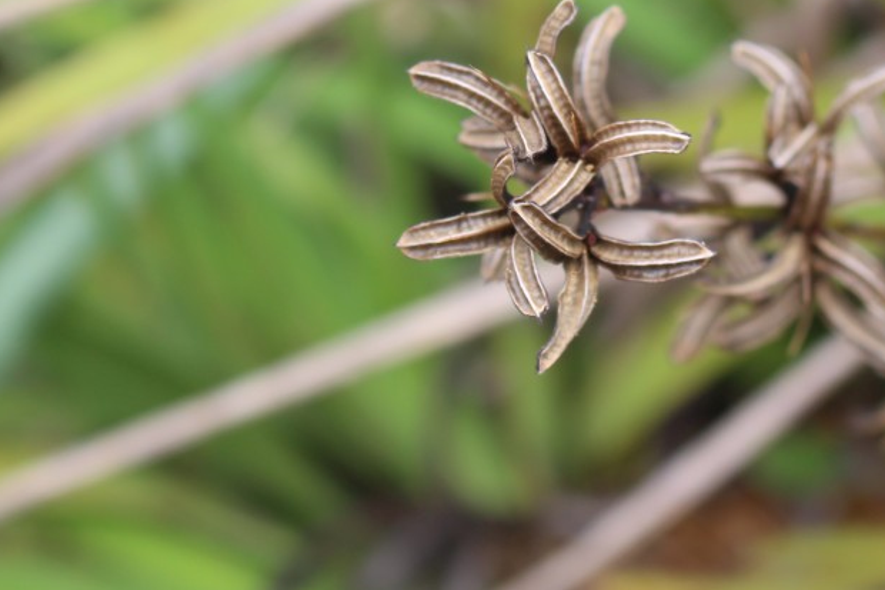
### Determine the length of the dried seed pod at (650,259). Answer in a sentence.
Measured end to end, the dried seed pod at (650,259) is approximately 14 millimeters.

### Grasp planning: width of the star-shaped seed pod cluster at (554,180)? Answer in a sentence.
From the image, the width of the star-shaped seed pod cluster at (554,180) is estimated at 35 millimeters.

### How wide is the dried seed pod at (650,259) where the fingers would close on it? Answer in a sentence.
Width-wise, the dried seed pod at (650,259) comes in at 5 millimeters.

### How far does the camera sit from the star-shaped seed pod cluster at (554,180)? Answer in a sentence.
Relative to the camera, the star-shaped seed pod cluster at (554,180) sits at a depth of 274 millimeters.

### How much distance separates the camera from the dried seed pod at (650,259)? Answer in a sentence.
From where the picture was taken, the dried seed pod at (650,259) is about 270 millimeters away.

